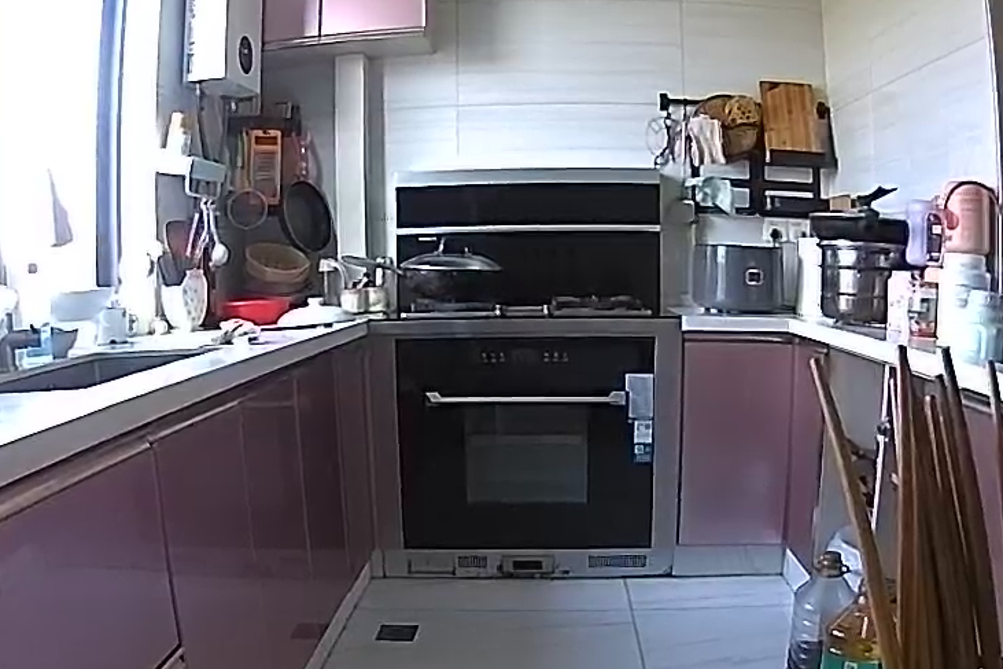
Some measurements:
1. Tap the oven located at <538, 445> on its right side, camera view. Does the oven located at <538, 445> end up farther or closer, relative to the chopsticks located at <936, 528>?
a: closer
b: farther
b
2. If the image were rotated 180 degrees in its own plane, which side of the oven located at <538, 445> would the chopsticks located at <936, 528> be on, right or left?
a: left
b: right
a
